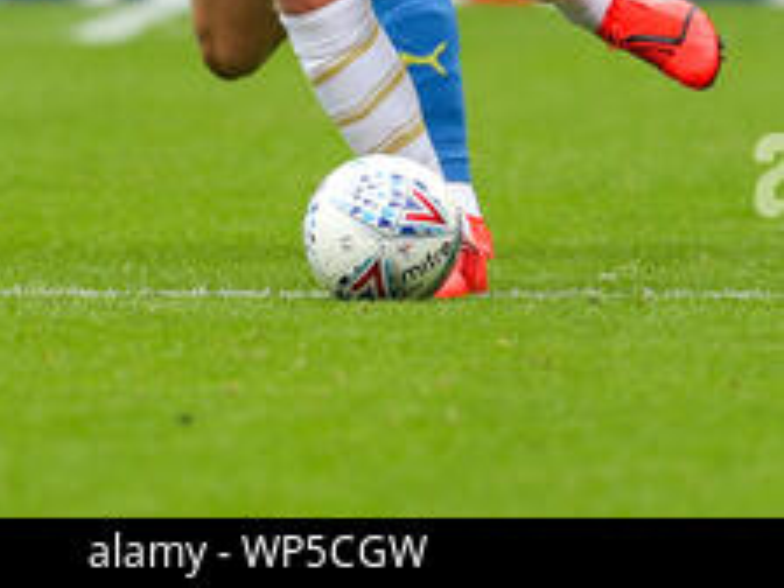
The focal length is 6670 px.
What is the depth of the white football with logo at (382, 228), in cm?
1093.7
